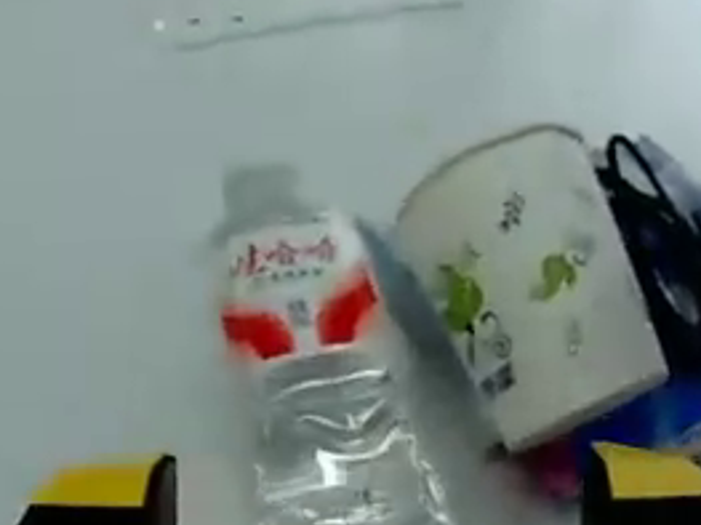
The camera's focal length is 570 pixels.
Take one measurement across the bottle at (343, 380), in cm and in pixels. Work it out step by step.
True size ≈ 4.2 cm
Opposite edges: (248, 405), (403, 366)
Size in pixels = √((403 - 248)² + (405 - 366)²) = 160 px
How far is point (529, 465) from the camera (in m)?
0.180
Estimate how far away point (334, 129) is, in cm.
31.2
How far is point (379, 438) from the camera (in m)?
0.131
